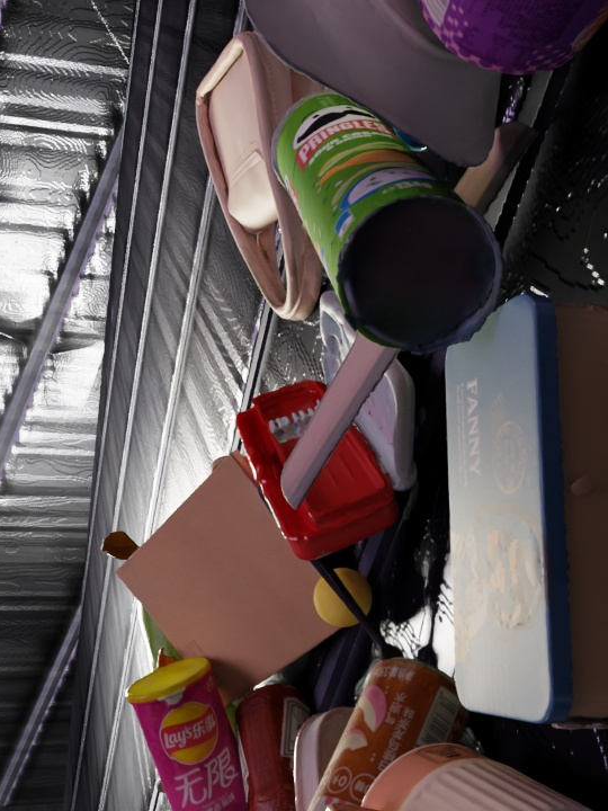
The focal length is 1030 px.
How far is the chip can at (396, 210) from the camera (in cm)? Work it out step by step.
Edges: (325, 90), (447, 347)
Real size parallel to the image plane ≈ 14.3 cm
Size in pixels = √((447 - 325)² + (347 - 90)²) = 284 px
Distance = focal length × real size / size in pixels = 1030 × 14.3 / 284 = 51.9 cm
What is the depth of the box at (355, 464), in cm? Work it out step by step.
Edges: (328, 290), (328, 556)
Real size parallel to the image plane ≈ 17.9 cm
Size in pixels = 556 - 290 = 266 px
Distance = focal length × real size / size in pixels = 1030 × 17.9 / 266 = 69.3 cm
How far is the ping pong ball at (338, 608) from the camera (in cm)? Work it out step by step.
Edges: (342, 567), (342, 628)
Real size parallel to the image plane ≈ 4.2 cm
Size in pixels = 628 - 567 = 61 px
Distance = focal length × real size / size in pixels = 1030 × 4.2 / 61 = 70.9 cm
